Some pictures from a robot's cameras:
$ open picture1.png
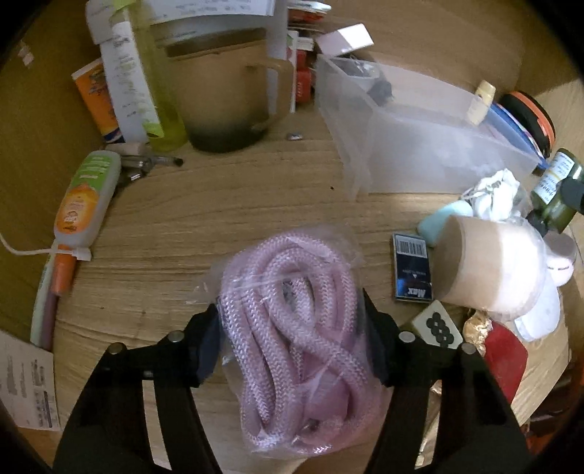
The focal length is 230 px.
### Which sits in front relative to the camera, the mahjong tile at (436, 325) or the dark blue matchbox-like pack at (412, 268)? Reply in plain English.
The mahjong tile is closest.

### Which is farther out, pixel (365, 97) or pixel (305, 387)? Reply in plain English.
That would be pixel (365, 97).

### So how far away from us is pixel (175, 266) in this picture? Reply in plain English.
Close to 13.4 cm.

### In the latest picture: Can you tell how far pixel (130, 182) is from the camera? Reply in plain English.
Roughly 18.0 cm.

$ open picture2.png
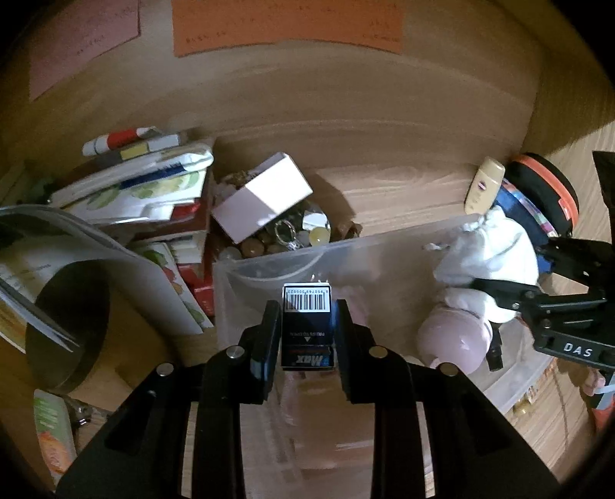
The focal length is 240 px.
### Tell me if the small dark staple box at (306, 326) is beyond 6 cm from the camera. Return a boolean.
true

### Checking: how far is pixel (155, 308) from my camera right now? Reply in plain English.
Close to 15.5 cm.

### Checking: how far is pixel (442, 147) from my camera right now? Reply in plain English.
The camera is 25.3 cm from pixel (442, 147).

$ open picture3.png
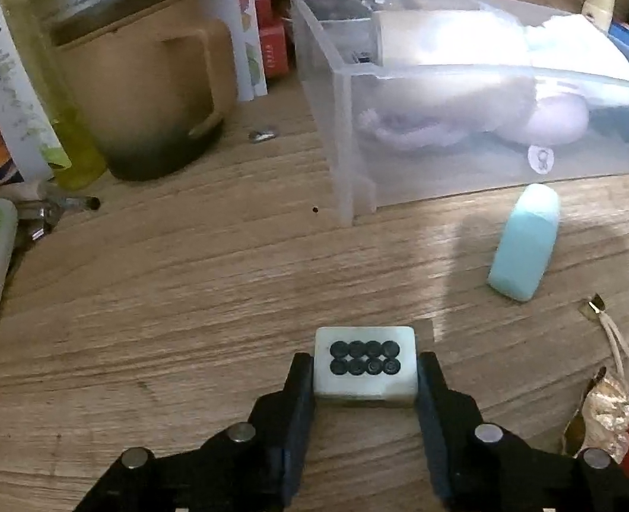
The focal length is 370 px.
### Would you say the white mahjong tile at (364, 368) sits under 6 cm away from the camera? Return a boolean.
false

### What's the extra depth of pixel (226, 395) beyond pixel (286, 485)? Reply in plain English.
About 5.8 cm.

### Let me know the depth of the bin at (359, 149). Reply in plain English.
13.9 cm from the camera.

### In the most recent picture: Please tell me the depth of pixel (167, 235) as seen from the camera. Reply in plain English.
It's roughly 18.1 cm from the lens.

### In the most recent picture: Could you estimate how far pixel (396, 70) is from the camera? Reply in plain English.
I'd estimate 11.3 cm.

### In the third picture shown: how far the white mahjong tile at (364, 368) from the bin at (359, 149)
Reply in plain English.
approx 8.3 cm

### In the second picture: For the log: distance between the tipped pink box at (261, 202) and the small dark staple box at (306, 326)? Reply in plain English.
Somewhere around 9.4 cm.

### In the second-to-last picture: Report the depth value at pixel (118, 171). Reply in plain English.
Pixel (118, 171) sits about 11.2 cm away.

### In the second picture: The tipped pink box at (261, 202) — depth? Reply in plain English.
16.6 cm from the camera.

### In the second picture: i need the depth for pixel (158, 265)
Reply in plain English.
It's roughly 13.1 cm from the lens.

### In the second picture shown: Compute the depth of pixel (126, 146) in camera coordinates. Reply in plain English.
I'd estimate 13.4 cm.

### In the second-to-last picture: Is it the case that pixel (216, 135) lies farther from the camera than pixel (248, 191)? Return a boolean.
true

